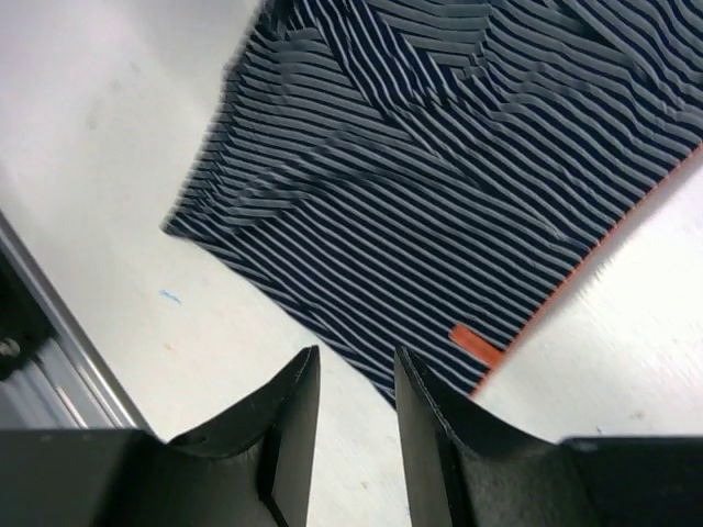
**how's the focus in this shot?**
it's a bit soft and blurry overall.

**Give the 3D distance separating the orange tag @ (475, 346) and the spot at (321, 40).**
around 7.8 inches

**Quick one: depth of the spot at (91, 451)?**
around 1.3 inches

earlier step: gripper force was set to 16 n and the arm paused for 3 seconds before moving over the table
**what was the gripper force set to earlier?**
16 n

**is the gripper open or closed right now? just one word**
open

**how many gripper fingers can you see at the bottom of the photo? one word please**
two

